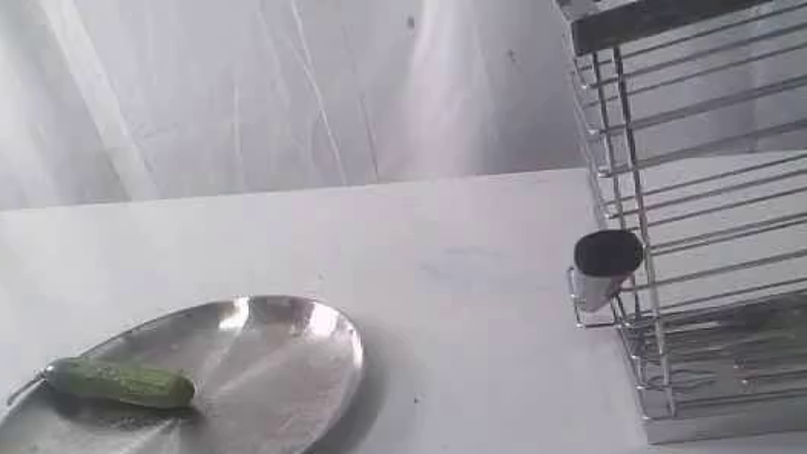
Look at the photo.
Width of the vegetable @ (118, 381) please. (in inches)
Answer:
Approx. 1.1 inches
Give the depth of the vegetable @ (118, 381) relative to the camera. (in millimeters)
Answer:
Approx. 544 millimeters
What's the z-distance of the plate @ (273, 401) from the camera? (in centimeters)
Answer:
Approx. 51.1 centimeters
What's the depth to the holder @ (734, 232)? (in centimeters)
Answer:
Approx. 58.5 centimeters
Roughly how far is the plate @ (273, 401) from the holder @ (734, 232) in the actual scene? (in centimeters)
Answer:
Approx. 37.3 centimeters
